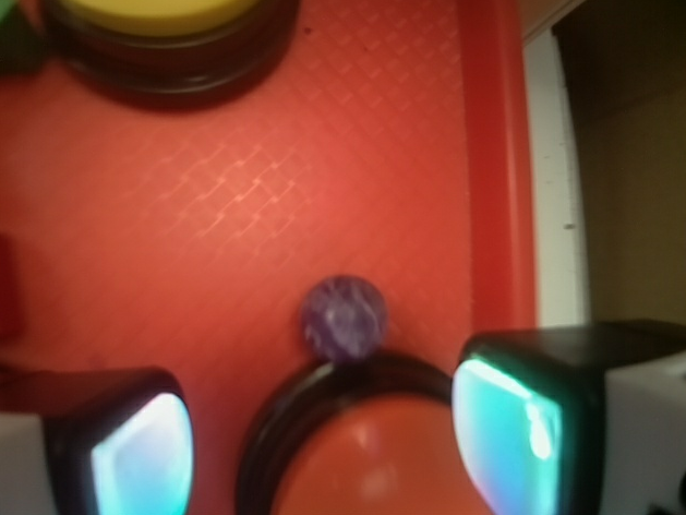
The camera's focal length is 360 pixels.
the spot at pixel (211, 127) observed depth - 0.118 meters
camera distance the spot at pixel (533, 66) minus the spot at pixel (247, 196) - 0.040 meters
3D dist the spot at pixel (348, 348) to the ball at (343, 316) - 0.009 meters
deeper object, the spot at pixel (239, 420) vs the spot at pixel (398, 484) - The spot at pixel (239, 420)
Euclidean distance the spot at pixel (239, 420) to the spot at pixel (105, 58) - 0.120 meters
lens-to-ball at (343, 316) distance - 0.099 meters
